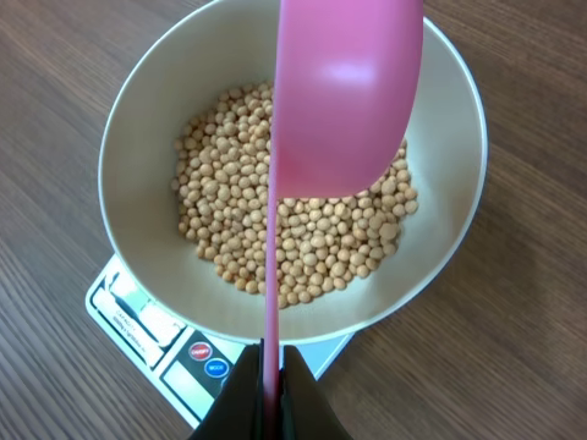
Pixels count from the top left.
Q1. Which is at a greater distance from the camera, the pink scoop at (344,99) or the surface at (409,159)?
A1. The surface at (409,159).

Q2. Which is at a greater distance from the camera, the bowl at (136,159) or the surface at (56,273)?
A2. The surface at (56,273).

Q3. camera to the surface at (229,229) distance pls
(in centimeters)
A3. About 21.5 cm.

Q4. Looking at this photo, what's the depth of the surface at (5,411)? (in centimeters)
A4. About 26.7 cm.

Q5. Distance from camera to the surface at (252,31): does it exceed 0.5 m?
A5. No.

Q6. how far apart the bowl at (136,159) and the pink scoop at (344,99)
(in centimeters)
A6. About 13.6 cm.

